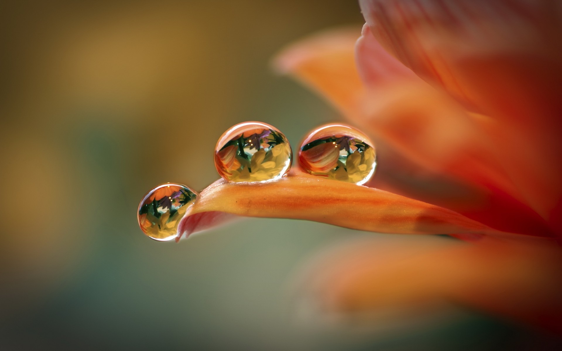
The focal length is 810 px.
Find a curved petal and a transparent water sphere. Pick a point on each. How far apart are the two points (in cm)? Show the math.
Curved petal: pixel (324, 206), depth ≈ 3.9 cm
Transparent water sphere: pixel (252, 153), depth ≈ 4.1 cm
Gap in the image plane ≈ 0.4 cm
Depth gap = 4.1 − 3.9 = 0.2 cm
Straight-line distance = √(gap in the image plane² + depth gap²) = √(0.4² + 0.2²) = 0.4 cm
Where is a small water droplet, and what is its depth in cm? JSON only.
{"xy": [339, 156], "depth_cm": 4.3}
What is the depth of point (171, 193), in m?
0.042
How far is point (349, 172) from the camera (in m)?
0.043
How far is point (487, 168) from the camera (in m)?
0.046
